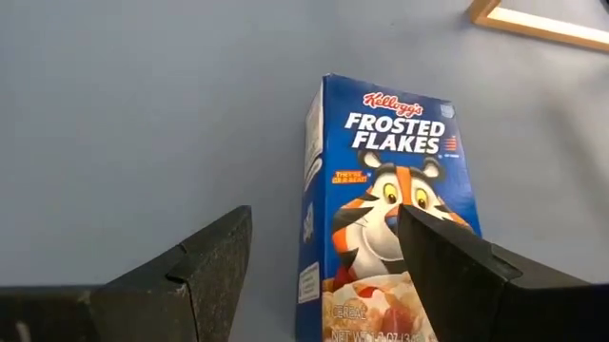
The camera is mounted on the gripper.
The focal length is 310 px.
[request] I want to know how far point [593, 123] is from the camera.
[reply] 0.265 meters.
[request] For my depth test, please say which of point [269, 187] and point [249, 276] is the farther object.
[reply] Point [269, 187].
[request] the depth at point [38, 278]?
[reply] 0.117 meters.
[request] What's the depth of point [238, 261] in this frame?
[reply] 0.089 meters.
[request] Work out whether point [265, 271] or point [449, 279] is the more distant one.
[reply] Point [265, 271].
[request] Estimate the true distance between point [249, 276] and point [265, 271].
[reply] 0.007 meters.
